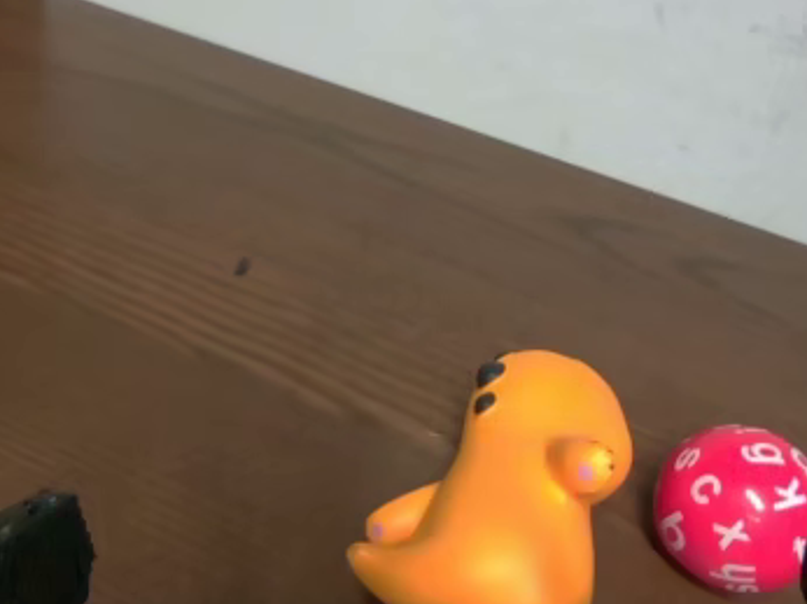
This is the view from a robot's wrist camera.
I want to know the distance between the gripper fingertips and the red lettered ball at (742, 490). 225mm
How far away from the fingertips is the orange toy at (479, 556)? 137mm
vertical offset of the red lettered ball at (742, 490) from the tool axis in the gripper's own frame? 127mm down
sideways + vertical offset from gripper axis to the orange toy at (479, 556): 13mm right, then 101mm down
